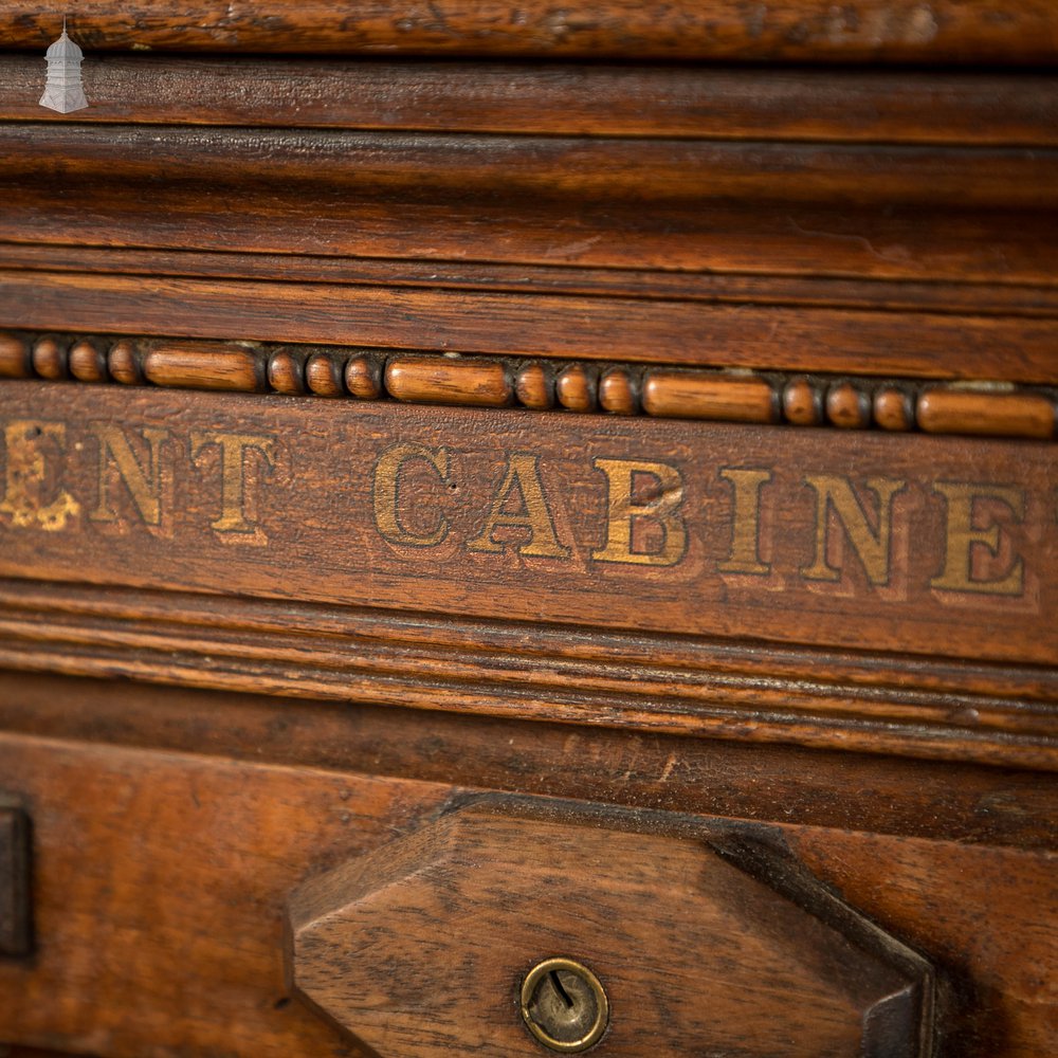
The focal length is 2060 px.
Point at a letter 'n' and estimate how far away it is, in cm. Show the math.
Position in the image: (852, 526)
Opposite edges: (849, 481), (872, 583)
Size in pixels = sqrt((872 - 849)^2 + (583 - 481)^2) = 105 px
Real size ≈ 1.9 cm
Distance = focal length * real size / size in pixels = 2060 * 1.9 / 105 = 37.3 cm
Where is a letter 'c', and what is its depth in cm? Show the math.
Position in the image: (393, 490)
Opposite edges: (402, 543), (407, 444)
Size in pixels = sqrt((407 - 402)^2 + (543 - 444)^2) = 99 px
Real size ≈ 1.9 cm
Distance = focal length * real size / size in pixels = 2060 * 1.9 / 99 = 39.5 cm
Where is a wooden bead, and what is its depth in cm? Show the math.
Position in the image: (709, 397)
Opposite edges: (643, 391), (774, 402)
Size in pixels = sqrt((774 - 643)^2 + (402 - 391)^2) = 131 px
Real size ≈ 2.4 cm
Distance = focal length * real size / size in pixels = 2060 * 2.4 / 131 = 37.7 cm
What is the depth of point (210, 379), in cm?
40.2
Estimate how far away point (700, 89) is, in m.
0.356
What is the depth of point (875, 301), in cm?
36.7
